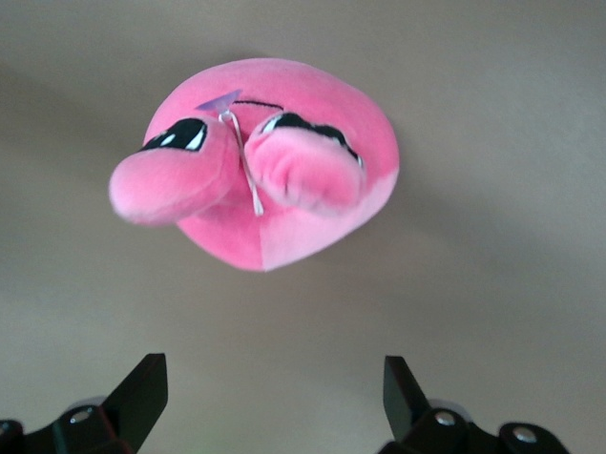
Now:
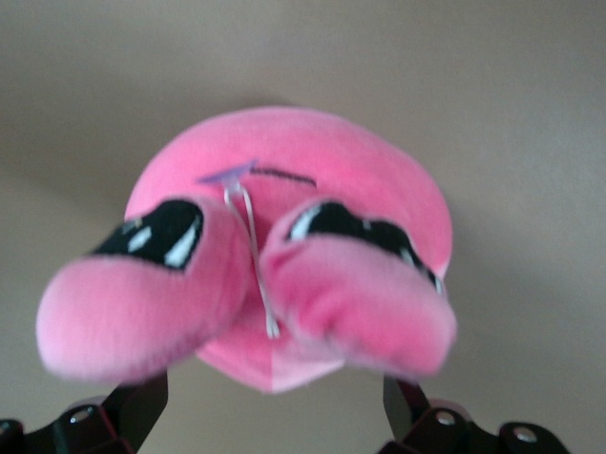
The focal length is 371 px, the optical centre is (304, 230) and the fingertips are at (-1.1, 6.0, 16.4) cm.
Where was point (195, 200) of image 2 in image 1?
[199, 118]
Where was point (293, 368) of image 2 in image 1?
[277, 243]
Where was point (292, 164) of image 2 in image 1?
[266, 96]
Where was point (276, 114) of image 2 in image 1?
[253, 63]
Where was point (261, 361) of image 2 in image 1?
[252, 235]
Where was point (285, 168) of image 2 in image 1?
[261, 99]
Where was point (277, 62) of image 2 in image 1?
[253, 21]
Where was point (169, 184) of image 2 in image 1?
[177, 116]
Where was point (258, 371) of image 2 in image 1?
[251, 244]
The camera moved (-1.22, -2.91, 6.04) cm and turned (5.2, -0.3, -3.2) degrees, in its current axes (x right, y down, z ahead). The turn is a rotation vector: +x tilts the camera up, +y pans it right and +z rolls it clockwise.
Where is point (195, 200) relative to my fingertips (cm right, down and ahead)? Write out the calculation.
Match in image 1: (199, 118)
Lens distortion: small
With the camera's turn undone = (199, 118) rotated by (-5.2, 0.3, 3.2) degrees = (209, 149)
Parallax in y = 149 - 200 = -51 px
Pixels from centre = 149 - 230 = -81 px
Depth = (focal length · move down - pixels from centre · move ahead) / parallax = (371 · (-2.91) - (-81) · 6.04) / (-51) = (-1079.61 - (-489.24)) / (-51) = -590.37 / (-51) = 11.6 cm
Right of the camera = (x - centre x) · depth / focal length = (195 - 304) · 11.6 / 371 = -3.4 cm
Down from the camera = (y - centre y) · depth / focal length = (200 - 230) · 11.6 / 371 = -0.9 cm
From the fingertips = (right, down, depth) - fingertips = (-3.4, -0.9, 11.6) - (-1.1, 6.0, 16.4) = (-2.3, -6.9, -4.8) cm
If I closed now, would that point be between the fingertips? no
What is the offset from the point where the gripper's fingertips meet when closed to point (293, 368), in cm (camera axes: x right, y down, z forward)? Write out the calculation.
Match in image 1: (277, 243)
Lens distortion: small
With the camera's turn undone = (277, 243) rotated by (-5.2, 0.3, 3.2) degrees = (277, 275)
Parallax in y = 275 - 368 = -93 px
Pixels from centre = 275 - 230 = 45 px
Depth = (focal length · move down - pixels from centre · move ahead) / parallax = (371 · (-2.91) - 45 · 6.04) / (-93) = (-1079.61 - 271.8) / (-93) = -1351.41 / (-93) = 14.5 cm
Right of the camera = (x - centre x) · depth / focal length = (293 - 304) · 14.5 / 371 = -0.4 cm
Down from the camera = (y - centre y) · depth / focal length = (368 - 230) · 14.5 / 371 = 5.4 cm
From the fingertips = (right, down, depth) - fingertips = (-0.4, 5.4, 14.5) - (-1.1, 6.0, 16.4) = (0.7, -0.6, -1.9) cm
If I closed now, would that point be between the fingertips? yes
